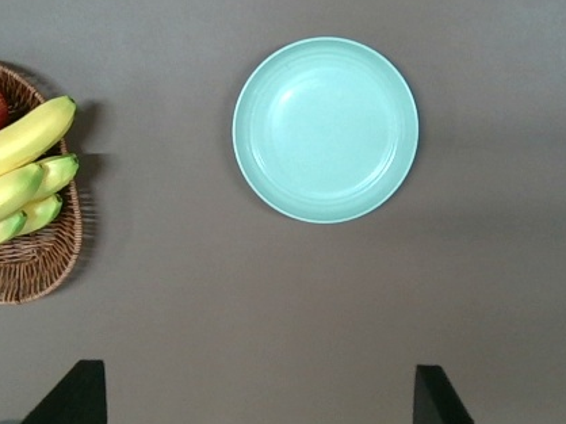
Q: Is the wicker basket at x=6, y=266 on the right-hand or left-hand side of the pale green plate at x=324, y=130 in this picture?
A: left
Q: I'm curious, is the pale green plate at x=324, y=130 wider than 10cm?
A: yes
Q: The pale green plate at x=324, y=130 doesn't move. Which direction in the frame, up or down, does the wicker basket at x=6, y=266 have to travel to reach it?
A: up
